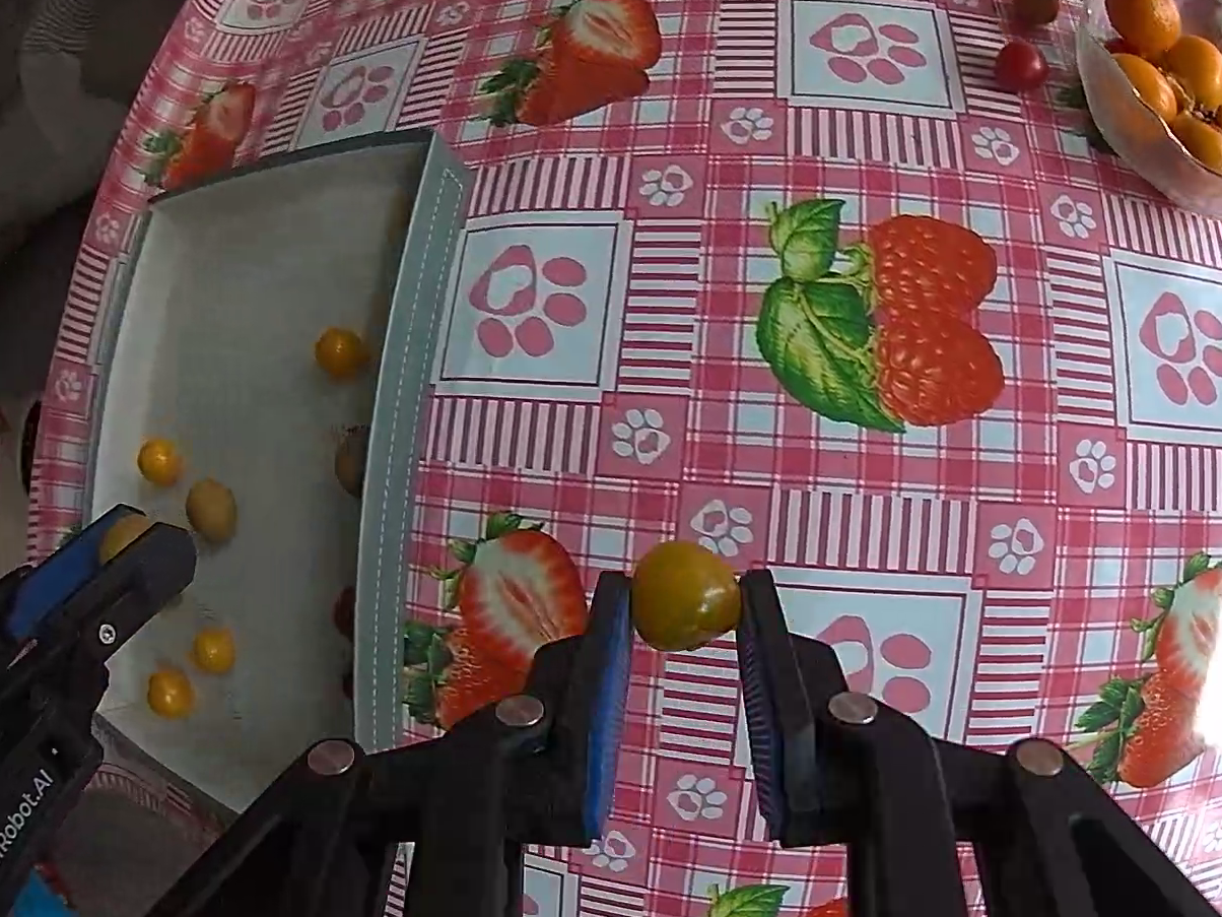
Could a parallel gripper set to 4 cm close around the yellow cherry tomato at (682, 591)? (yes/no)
Yes.
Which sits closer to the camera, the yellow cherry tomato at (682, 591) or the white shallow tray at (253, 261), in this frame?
The yellow cherry tomato.
